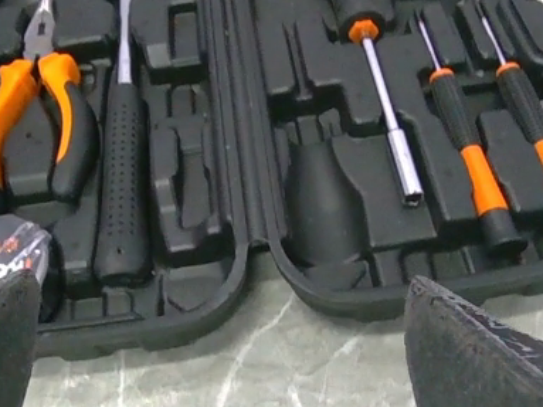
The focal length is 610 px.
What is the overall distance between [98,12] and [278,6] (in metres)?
0.098

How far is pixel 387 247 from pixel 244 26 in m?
0.134

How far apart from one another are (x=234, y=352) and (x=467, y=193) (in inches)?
4.42

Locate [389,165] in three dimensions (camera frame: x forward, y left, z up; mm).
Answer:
(265, -50, 16)

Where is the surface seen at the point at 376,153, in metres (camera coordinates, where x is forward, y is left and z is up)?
(0.269, -0.045, 0.022)

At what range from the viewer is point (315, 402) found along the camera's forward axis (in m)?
0.230

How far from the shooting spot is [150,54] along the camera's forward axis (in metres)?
0.312

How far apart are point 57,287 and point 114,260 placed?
26 mm

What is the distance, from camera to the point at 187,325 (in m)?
0.221

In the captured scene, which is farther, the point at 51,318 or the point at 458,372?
the point at 51,318

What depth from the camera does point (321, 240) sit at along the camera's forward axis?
9.99 inches

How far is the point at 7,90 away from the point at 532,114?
24.5 centimetres

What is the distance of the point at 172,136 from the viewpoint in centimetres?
27.6

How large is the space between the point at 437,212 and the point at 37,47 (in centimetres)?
22.3

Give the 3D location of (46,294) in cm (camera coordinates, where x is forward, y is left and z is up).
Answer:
(24.0, 9.0, -3.6)

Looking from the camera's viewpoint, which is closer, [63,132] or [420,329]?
[420,329]

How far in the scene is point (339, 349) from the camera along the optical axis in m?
0.241

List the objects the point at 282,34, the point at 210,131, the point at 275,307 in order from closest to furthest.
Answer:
the point at 275,307
the point at 210,131
the point at 282,34

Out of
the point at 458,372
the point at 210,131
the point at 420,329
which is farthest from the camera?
the point at 210,131

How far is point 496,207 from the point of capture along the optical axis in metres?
0.240

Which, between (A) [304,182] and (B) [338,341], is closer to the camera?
(B) [338,341]

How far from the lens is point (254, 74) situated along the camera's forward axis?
0.940 feet

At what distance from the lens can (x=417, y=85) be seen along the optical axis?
280 millimetres
